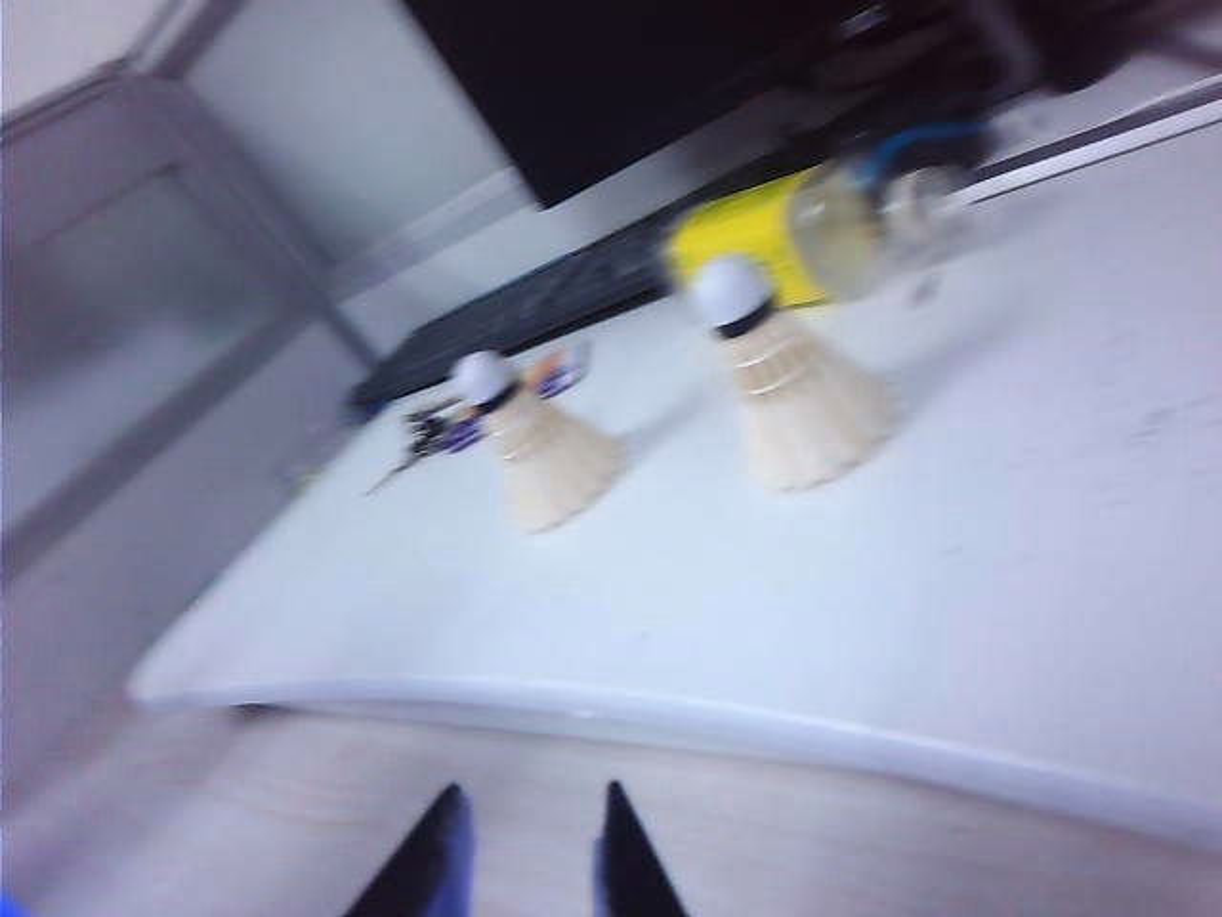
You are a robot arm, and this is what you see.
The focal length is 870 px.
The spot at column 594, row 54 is 0.147 m above the work surface.
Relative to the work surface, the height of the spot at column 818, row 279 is 0.017 m.
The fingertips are 0.117 m off the work surface.
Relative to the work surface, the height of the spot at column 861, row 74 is 0.044 m.
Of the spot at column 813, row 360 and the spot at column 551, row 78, the spot at column 813, row 360 is lower.
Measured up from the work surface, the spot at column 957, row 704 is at 0.000 m.
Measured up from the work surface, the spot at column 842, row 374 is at 0.027 m.
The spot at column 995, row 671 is 0.000 m above the work surface.
